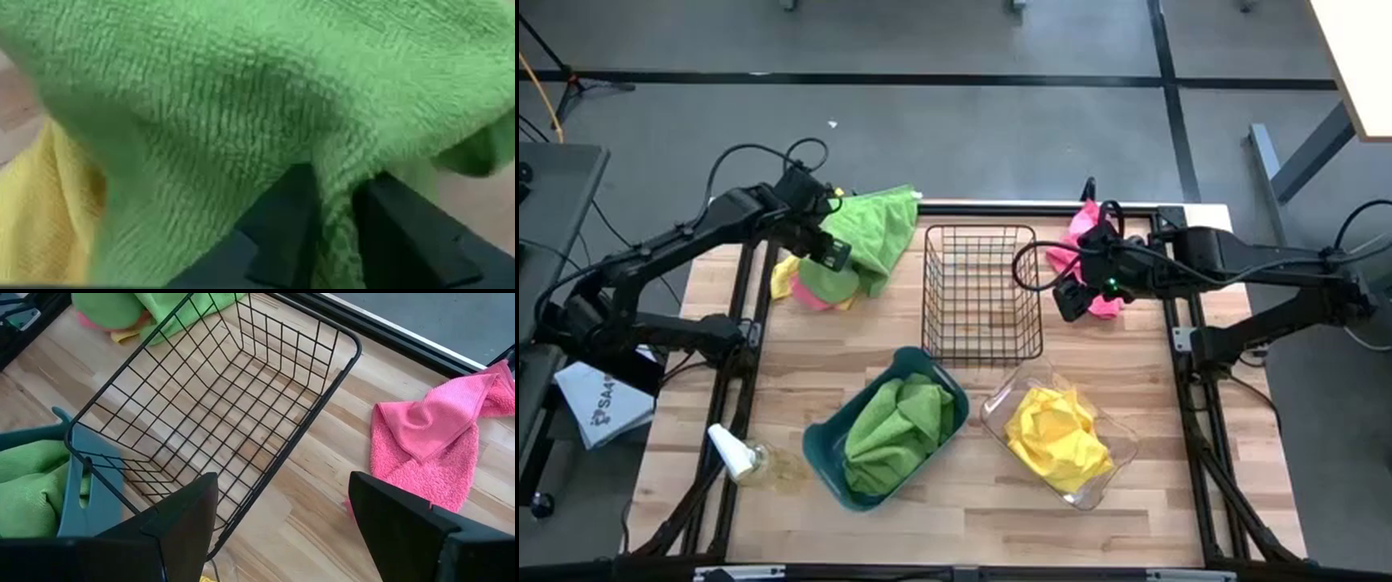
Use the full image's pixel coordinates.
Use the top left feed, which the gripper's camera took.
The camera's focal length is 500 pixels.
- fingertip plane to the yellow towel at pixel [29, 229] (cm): 6
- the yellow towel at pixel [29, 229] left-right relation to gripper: left
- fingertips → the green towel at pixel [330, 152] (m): 0.01
